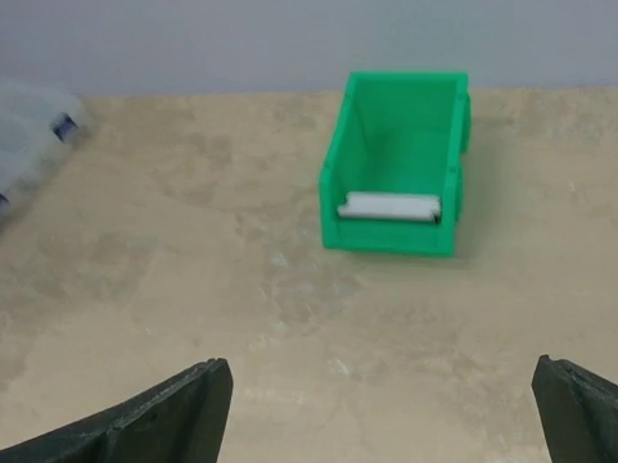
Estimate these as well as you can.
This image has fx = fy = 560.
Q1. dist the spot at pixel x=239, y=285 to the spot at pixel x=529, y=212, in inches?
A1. 11.4

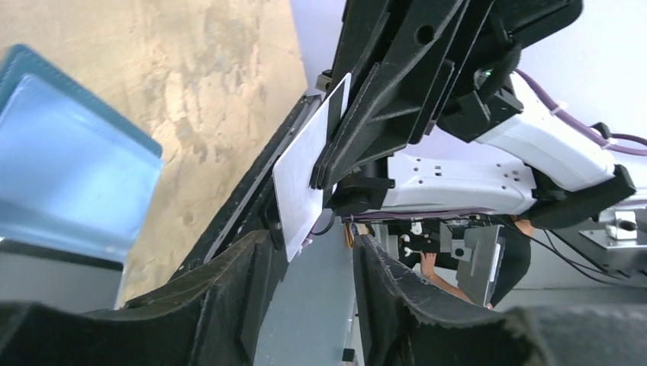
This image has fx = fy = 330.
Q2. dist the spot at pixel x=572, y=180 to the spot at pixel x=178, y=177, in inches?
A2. 16.7

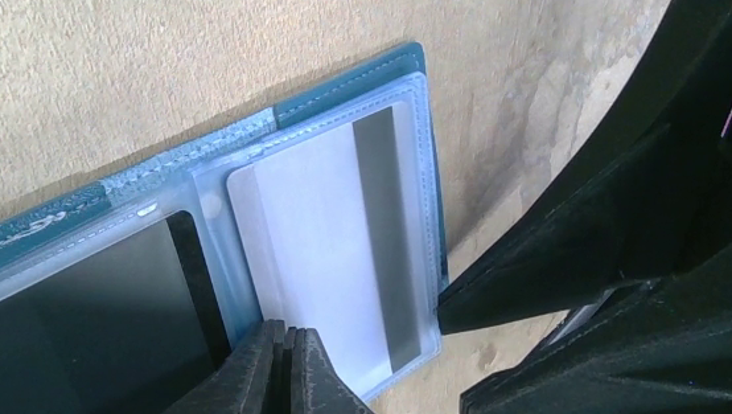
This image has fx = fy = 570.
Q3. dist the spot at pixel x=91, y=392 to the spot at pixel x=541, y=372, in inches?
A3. 4.2

